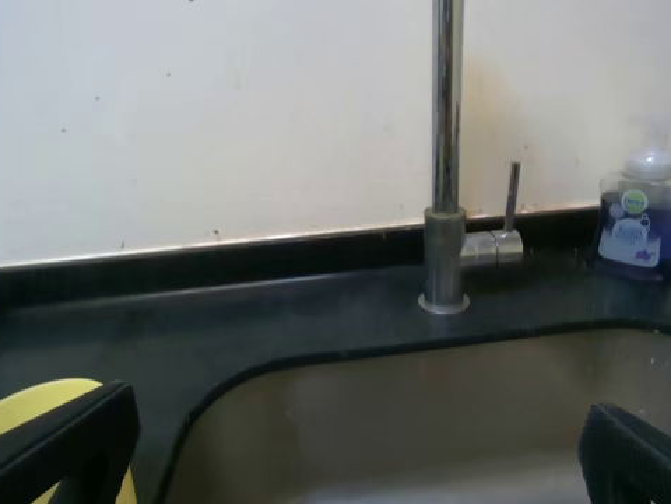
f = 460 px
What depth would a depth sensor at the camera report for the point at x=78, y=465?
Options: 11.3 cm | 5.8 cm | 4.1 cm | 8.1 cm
8.1 cm
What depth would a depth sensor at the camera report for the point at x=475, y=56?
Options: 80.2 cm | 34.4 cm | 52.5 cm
52.5 cm
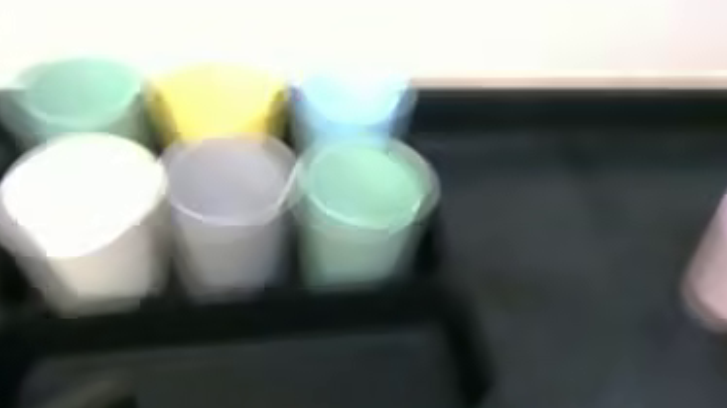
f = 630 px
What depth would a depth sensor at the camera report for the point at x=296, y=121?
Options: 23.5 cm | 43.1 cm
43.1 cm
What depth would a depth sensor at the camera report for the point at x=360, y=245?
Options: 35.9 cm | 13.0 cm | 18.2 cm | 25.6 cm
35.9 cm
